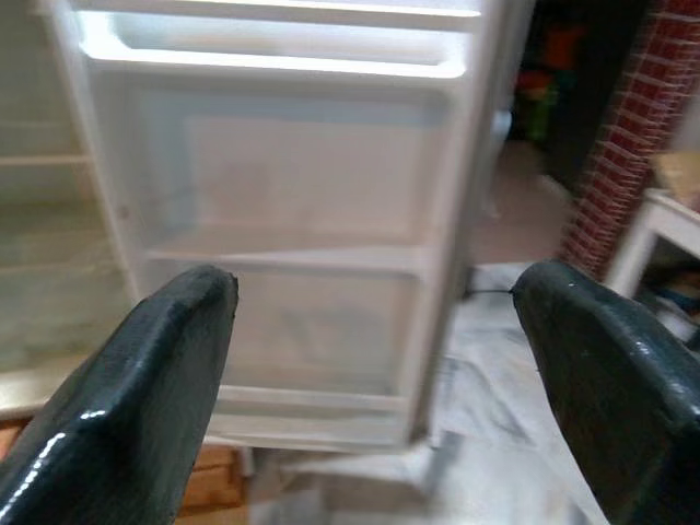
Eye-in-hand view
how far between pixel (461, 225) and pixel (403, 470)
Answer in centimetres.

65.9 cm

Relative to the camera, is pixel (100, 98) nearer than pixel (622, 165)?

yes

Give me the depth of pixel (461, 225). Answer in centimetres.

43.6 cm

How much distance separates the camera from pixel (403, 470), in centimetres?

90.0 cm

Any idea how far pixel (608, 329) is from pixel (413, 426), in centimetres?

57.7 cm

